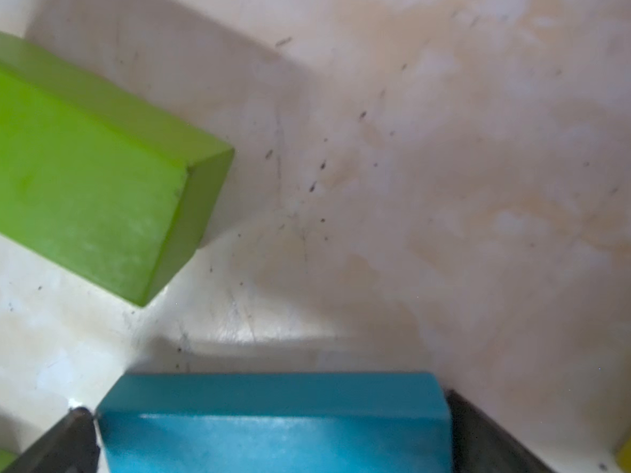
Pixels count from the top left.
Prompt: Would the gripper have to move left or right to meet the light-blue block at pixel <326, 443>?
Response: right

